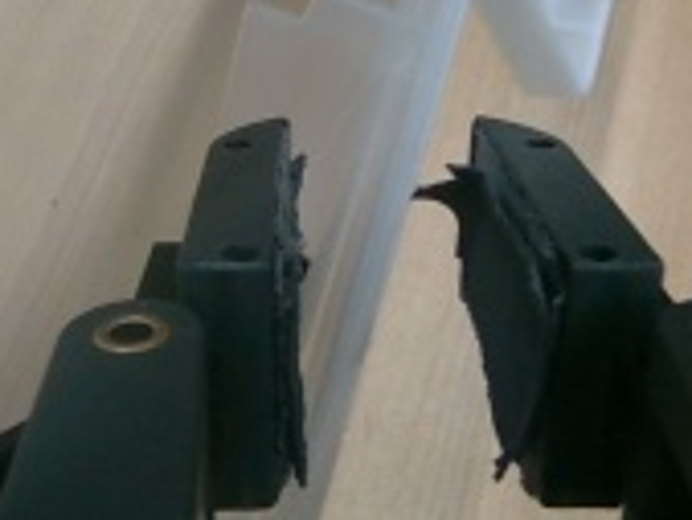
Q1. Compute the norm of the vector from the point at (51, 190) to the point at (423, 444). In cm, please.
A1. 9.5cm

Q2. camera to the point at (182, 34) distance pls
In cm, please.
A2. 19.9cm

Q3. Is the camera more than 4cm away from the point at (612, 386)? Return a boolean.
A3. true

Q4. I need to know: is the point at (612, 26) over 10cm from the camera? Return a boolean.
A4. true

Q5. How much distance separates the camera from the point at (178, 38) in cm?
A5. 19.8cm

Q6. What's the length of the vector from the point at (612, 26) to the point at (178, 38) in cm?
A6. 11.0cm

